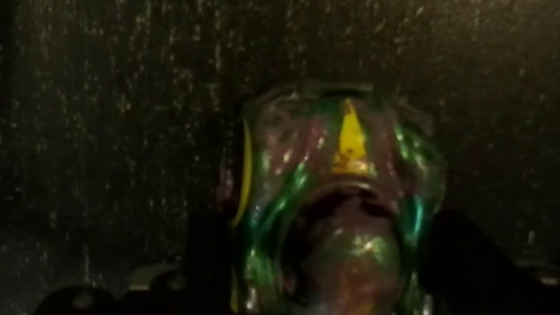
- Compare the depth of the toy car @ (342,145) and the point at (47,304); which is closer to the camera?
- the point at (47,304)
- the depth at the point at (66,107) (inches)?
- ~6.5in
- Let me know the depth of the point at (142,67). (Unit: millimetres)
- ~168mm
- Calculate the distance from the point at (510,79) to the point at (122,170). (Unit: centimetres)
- ~12.1cm
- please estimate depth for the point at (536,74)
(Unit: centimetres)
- ~19.0cm
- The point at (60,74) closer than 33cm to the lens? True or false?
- true
